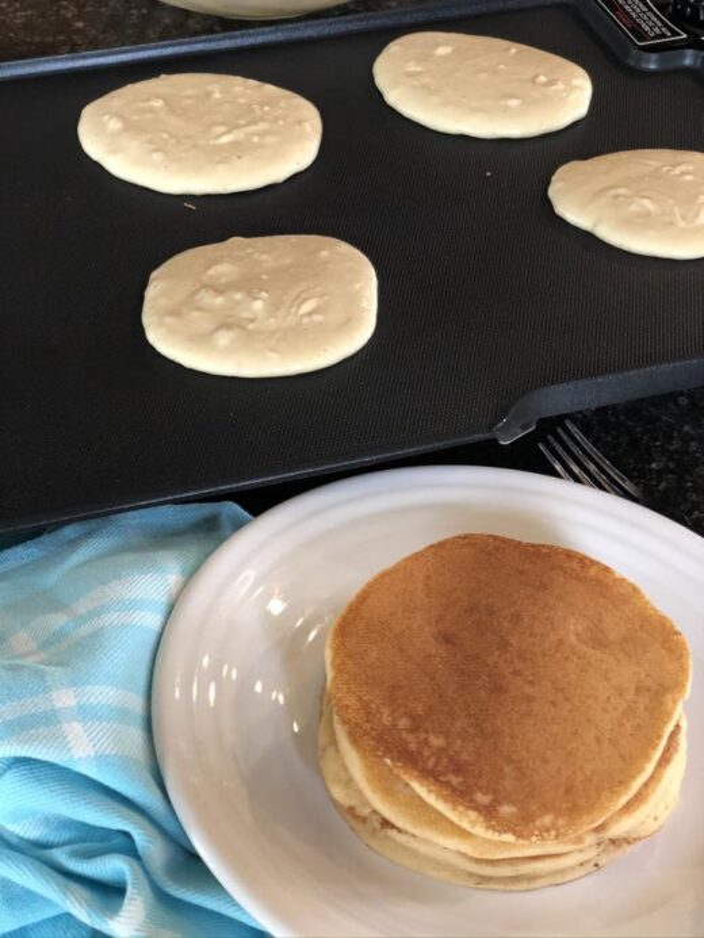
Query: Can I get the width of the golden brown pancake at (509,684)? A rough figure will do.
Result: 13 cm
Query: The metal fork at (585,463) or the golden brown pancake at (509,684): which one is nearer the camera?
Result: The golden brown pancake
